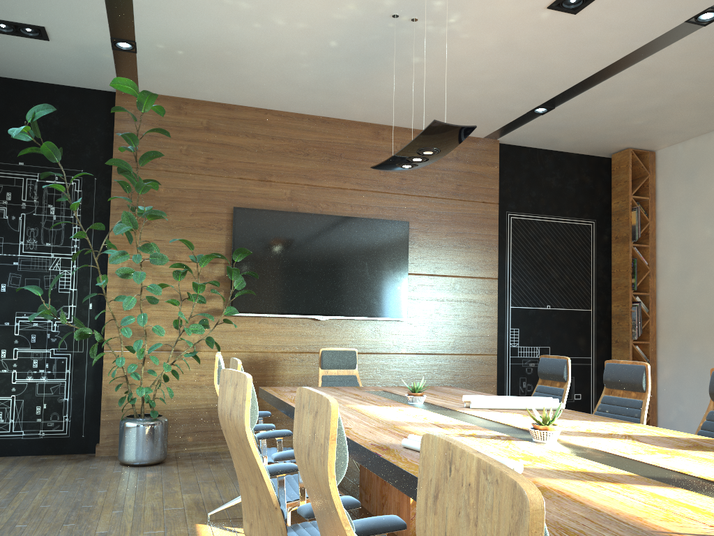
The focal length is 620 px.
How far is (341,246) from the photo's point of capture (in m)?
6.94

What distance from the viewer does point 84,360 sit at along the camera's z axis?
6.21 metres

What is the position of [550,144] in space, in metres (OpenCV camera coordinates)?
(2.46, -1.93, 7.86)

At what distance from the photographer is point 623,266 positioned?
7878 mm

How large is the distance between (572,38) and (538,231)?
3234 mm

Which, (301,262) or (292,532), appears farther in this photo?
(301,262)

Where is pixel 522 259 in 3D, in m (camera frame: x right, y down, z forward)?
(2.11, -0.47, 7.86)

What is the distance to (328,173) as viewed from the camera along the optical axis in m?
7.00

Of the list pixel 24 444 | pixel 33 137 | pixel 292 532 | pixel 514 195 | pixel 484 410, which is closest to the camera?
pixel 292 532

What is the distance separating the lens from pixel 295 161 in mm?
6895

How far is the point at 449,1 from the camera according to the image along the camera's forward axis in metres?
4.52

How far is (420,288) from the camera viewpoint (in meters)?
7.29

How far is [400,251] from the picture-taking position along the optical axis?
716 cm

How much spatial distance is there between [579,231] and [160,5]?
19.0ft

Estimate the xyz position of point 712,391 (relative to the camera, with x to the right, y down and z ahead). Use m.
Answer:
(2.12, 0.57, 3.69)

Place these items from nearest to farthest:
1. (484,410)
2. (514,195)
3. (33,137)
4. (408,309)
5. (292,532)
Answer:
(292,532) < (484,410) < (33,137) < (408,309) < (514,195)

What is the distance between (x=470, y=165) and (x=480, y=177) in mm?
197

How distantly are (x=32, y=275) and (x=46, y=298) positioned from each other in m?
0.26

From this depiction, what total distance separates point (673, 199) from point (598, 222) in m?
0.93

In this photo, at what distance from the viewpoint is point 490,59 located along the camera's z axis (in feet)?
17.9

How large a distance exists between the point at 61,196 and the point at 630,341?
676 centimetres

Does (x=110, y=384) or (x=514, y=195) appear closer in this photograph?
(x=110, y=384)
